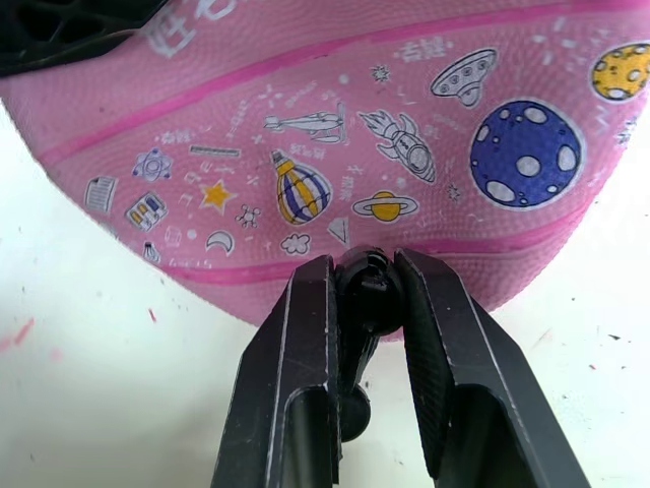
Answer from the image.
What's the range from the camera to the spot at (x=299, y=103)? Reply in plain English.
Answer: Depth: 11 centimeters.
What's the range from the camera to the spot at (x=400, y=189)? Reply in plain English.
Answer: Depth: 11 centimeters.
What's the range from the camera to the spot at (x=320, y=321)? Reply in plain English.
Answer: Depth: 7 centimeters.
